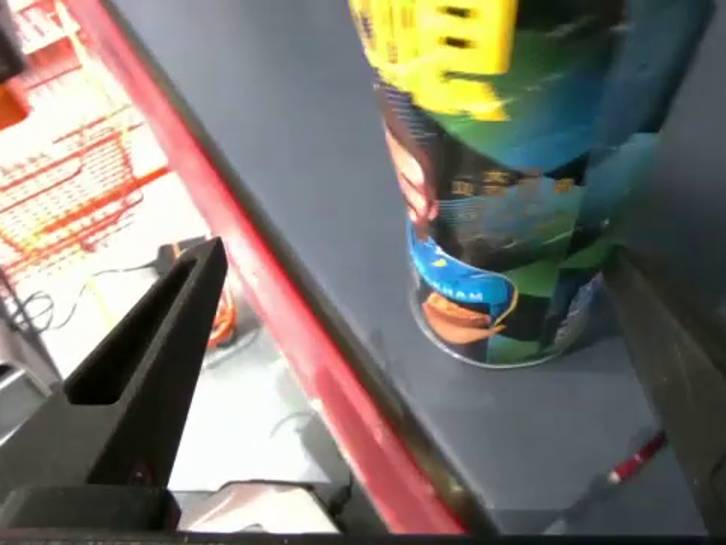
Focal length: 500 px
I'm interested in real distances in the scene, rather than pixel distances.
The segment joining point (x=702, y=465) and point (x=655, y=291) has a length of 3.4 cm.
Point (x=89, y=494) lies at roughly 6.4 cm from the camera.
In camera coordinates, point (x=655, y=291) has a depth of 10.0 cm.
